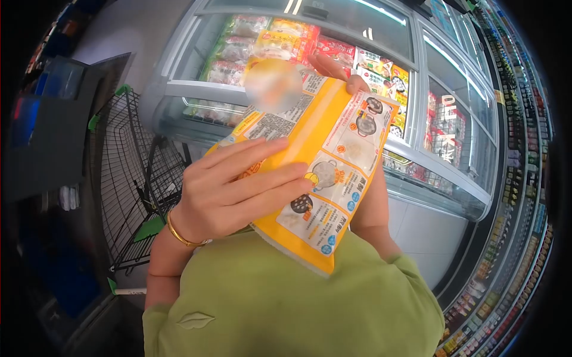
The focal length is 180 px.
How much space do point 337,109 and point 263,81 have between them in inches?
17.66

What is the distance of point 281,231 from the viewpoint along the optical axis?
0.161 meters

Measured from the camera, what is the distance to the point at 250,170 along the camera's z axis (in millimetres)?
164

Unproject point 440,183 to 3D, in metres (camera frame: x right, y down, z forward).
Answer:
(1.011, 0.006, 0.854)

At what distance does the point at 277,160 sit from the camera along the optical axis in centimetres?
16.7

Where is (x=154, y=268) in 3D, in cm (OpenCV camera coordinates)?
(-20.8, 13.9, 21.5)

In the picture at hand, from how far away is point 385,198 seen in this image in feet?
1.006

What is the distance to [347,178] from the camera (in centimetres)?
16.7

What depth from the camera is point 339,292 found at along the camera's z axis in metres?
0.137

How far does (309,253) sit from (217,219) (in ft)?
0.279

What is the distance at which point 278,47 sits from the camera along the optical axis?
633 millimetres

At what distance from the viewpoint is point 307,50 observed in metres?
0.651

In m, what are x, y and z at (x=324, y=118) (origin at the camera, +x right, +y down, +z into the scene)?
(0.044, -0.068, 0.184)

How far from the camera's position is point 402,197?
2.150 ft

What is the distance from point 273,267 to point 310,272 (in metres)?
0.034
